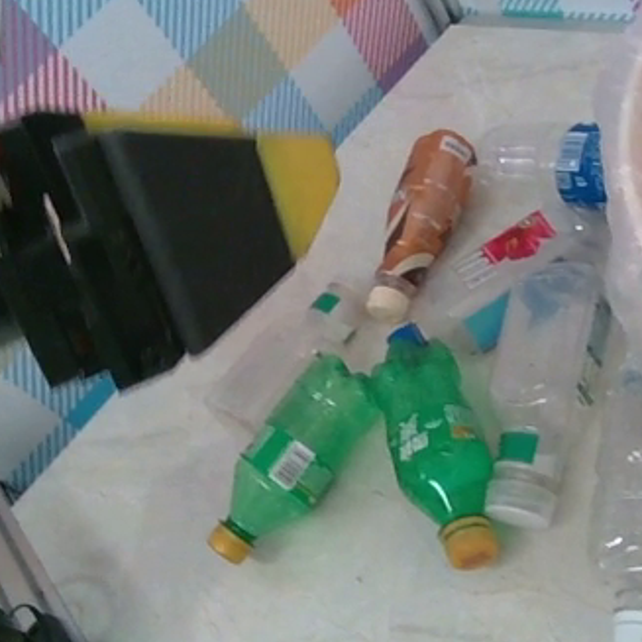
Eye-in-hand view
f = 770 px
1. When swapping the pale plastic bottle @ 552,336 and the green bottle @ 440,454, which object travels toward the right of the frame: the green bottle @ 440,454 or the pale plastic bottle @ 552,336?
the green bottle
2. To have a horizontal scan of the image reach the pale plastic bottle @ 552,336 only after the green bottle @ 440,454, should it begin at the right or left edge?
left
